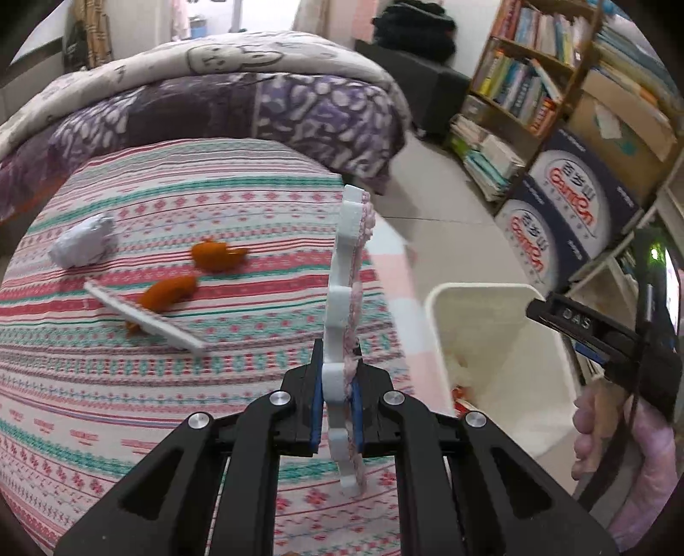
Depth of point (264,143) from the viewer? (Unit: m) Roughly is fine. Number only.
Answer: 0.38
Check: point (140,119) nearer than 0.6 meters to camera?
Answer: Yes.
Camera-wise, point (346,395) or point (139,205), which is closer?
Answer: point (346,395)
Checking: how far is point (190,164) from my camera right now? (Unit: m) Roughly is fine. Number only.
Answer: 0.31
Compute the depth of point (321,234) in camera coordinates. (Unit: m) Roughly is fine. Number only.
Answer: 0.28
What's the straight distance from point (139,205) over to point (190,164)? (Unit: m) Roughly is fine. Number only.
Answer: 0.10
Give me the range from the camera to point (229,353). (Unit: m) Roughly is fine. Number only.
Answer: 0.20
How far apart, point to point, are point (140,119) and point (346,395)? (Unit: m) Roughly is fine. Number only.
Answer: 0.56
